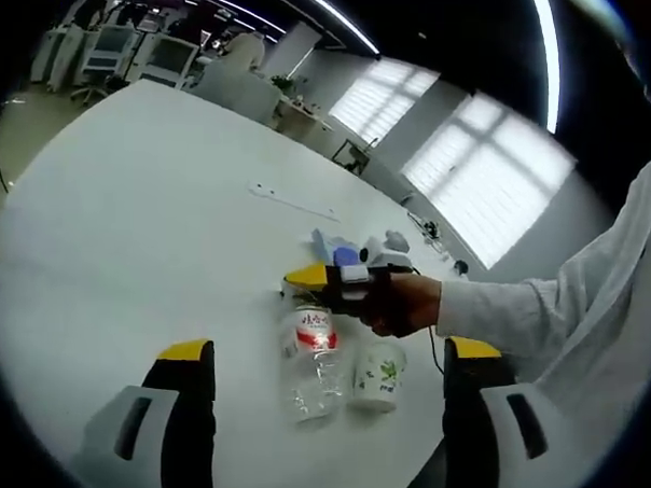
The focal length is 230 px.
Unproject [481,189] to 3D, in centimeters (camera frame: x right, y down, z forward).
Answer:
(177.2, -62.9, 209.9)

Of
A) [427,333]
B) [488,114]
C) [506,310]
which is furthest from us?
[488,114]

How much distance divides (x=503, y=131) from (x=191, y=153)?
3119 millimetres

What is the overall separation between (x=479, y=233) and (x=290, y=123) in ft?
11.217

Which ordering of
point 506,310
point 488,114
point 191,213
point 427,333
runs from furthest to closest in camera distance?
1. point 488,114
2. point 427,333
3. point 191,213
4. point 506,310

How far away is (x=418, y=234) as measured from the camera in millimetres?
1386

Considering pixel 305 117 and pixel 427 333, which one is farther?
pixel 305 117

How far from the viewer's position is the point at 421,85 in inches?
109.32

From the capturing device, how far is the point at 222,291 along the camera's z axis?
24.2 cm

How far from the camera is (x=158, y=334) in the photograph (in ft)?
0.509

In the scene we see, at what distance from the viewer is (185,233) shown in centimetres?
25.9

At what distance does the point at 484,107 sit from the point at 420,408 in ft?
11.066

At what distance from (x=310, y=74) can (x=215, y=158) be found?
254.76 inches

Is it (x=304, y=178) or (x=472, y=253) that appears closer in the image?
(x=304, y=178)

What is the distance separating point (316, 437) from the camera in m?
0.172

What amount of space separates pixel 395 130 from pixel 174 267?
11.589 feet

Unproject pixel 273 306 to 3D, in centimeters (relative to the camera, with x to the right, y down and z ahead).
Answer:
(-6.7, 8.0, 27.8)

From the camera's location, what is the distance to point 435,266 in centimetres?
107.1

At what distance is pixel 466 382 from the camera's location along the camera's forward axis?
0.207 feet

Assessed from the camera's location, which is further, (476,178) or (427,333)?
(476,178)

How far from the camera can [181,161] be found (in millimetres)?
350

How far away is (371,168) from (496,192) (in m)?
1.573

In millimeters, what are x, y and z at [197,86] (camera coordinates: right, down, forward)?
(-589, -717, 731)
